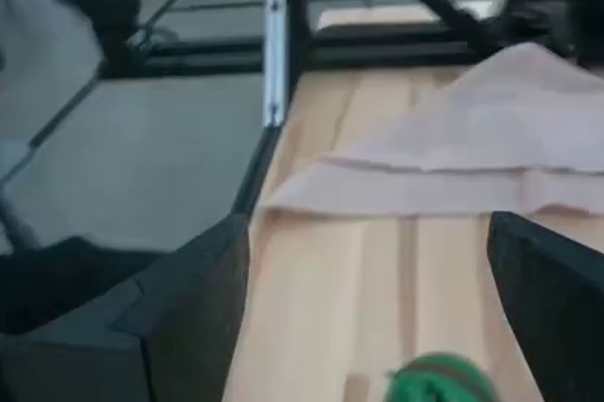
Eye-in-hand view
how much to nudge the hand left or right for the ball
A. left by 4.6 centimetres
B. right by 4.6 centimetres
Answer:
B.
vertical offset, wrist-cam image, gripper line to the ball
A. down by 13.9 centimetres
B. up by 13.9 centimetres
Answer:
A.
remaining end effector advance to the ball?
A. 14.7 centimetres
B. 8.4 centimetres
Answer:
B.
